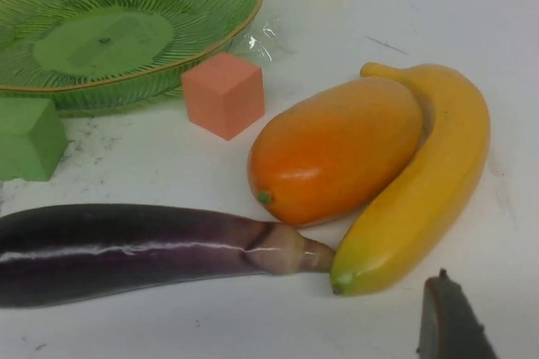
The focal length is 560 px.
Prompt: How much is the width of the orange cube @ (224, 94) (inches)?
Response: about 2.1 in

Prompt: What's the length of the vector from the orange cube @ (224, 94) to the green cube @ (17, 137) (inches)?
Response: about 4.5 in

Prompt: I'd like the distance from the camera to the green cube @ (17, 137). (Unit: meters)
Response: about 0.303 m

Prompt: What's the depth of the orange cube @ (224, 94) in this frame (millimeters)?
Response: about 325 mm

